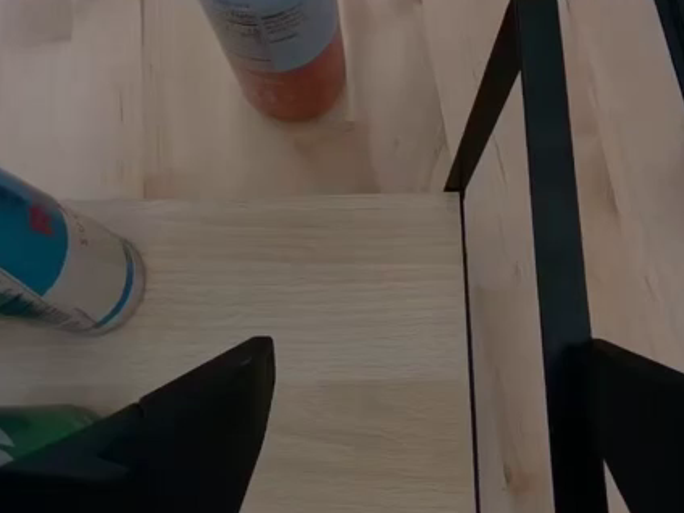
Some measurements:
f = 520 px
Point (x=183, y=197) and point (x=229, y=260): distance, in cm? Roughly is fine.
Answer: 8 centimeters.
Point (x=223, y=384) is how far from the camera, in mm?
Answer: 82 millimeters.
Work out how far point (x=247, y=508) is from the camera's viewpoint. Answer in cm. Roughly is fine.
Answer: 23 centimeters.
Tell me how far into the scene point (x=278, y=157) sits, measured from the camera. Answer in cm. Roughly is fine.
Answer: 32 centimeters.
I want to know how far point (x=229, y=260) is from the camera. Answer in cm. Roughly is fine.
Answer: 27 centimeters.
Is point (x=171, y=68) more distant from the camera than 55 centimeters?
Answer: No.
